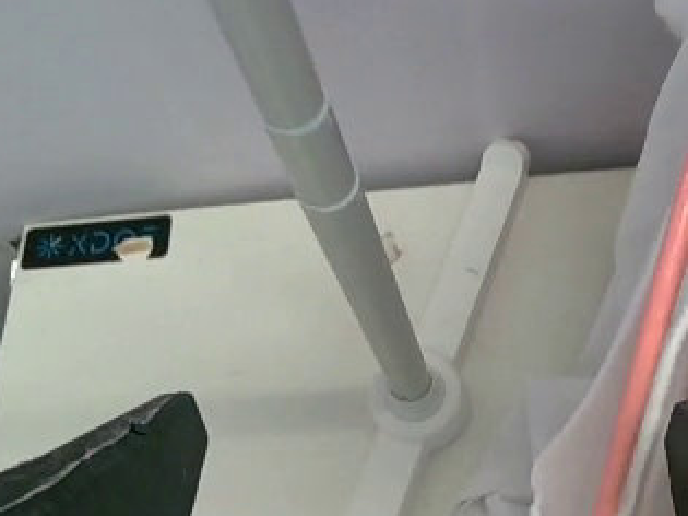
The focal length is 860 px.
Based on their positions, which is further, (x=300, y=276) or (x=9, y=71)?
(x=300, y=276)

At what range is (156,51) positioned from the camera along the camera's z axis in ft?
1.665

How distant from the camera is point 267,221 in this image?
619 mm

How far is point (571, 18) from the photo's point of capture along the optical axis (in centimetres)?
47.7

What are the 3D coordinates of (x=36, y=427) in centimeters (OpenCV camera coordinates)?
(-20.0, 11.2, 58.7)

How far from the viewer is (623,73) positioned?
0.513 meters

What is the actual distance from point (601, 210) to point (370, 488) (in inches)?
9.33

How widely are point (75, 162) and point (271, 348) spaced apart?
17.9cm

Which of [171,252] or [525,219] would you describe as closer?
[525,219]

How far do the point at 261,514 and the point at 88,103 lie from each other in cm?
26.8

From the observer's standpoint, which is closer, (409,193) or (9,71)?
(9,71)

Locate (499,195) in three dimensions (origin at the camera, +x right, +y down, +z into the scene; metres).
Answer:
(0.103, -0.041, 0.563)

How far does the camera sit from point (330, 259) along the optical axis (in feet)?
1.124

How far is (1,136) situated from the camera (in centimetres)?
57.5

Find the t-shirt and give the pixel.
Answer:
[654, 442]

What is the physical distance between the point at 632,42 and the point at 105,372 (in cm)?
39.6

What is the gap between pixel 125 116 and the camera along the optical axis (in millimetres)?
558

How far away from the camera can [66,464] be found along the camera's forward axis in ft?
0.369
